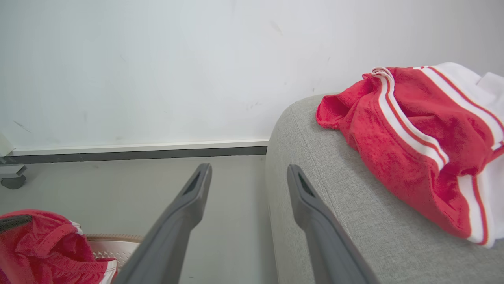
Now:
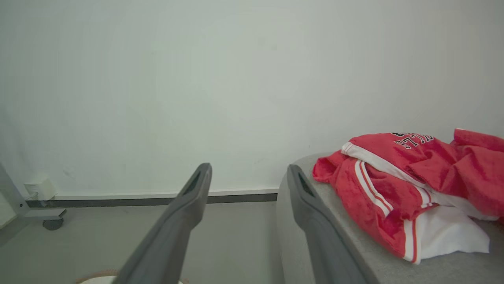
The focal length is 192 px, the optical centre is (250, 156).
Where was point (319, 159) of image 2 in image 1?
[324, 98]
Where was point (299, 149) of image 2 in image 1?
[295, 94]
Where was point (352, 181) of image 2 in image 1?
[377, 123]
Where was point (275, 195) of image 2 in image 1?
[265, 147]
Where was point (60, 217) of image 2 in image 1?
[19, 175]
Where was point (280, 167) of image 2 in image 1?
[272, 117]
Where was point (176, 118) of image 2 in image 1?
[139, 50]
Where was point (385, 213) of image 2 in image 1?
[439, 169]
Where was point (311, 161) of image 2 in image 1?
[312, 102]
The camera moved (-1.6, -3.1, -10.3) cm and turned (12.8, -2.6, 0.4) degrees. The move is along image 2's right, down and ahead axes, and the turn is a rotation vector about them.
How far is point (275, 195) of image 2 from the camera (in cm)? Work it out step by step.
Match in image 1: (265, 147)
Lens distortion: small
With the camera's turn undone = (265, 147) rotated by (-12.8, 2.6, -0.4) degrees = (274, 190)
Disparity in y = 190 − 195 = -5 px, too small to triangulate
Estimated depth ≈ 82.6 cm
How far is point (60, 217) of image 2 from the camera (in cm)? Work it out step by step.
Match in image 1: (19, 175)
Lens distortion: too large to triangulate
Estimated depth ≈ 71.7 cm
